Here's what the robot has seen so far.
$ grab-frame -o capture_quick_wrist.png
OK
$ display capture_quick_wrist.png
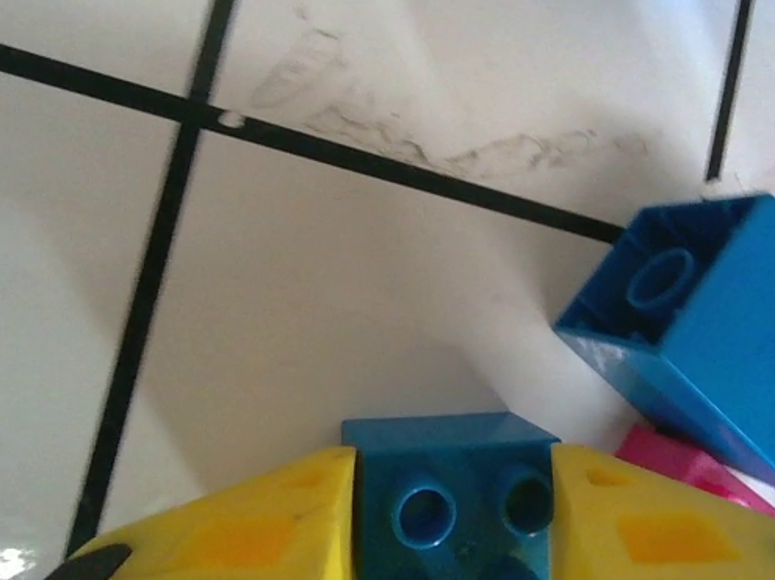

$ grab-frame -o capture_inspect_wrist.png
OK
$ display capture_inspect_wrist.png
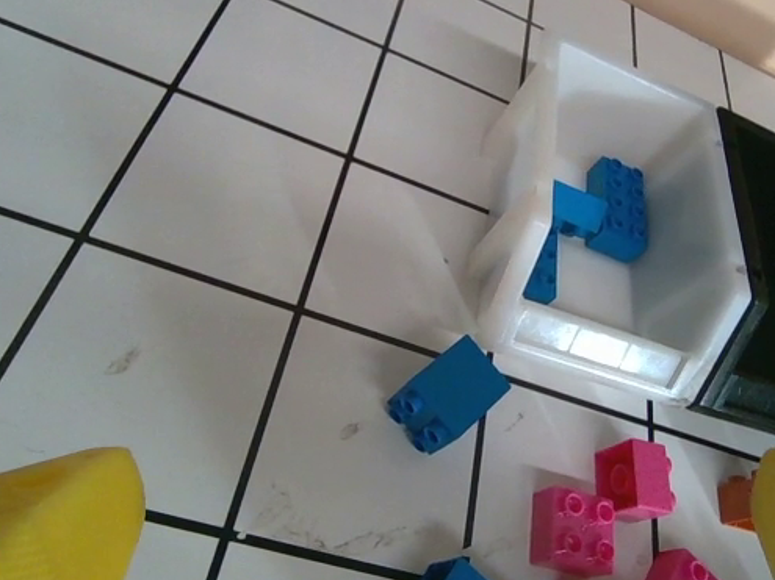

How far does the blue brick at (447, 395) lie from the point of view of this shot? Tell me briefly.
Depth: 10.4 inches.
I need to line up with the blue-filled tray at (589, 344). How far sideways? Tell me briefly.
Roughly 2.8 inches right.
